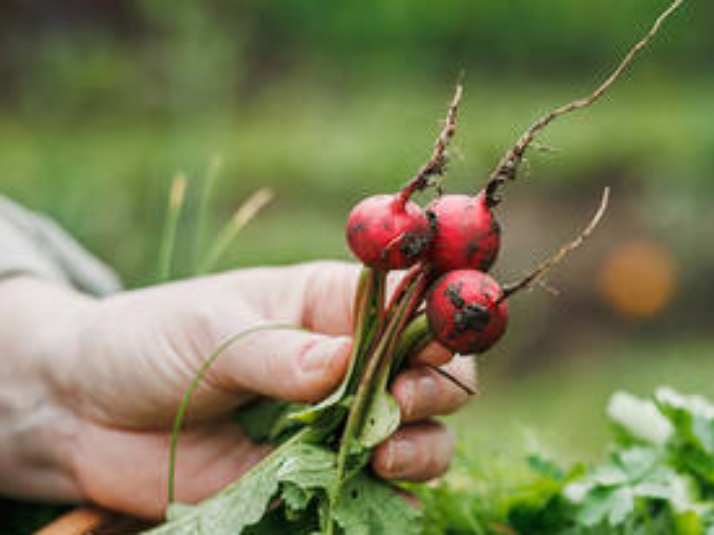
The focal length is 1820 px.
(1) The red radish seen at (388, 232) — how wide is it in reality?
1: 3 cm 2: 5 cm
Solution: 1: 3 cm
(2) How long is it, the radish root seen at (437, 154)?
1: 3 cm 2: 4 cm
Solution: 2: 4 cm
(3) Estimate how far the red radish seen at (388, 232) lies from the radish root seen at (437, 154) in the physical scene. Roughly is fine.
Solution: 3 cm
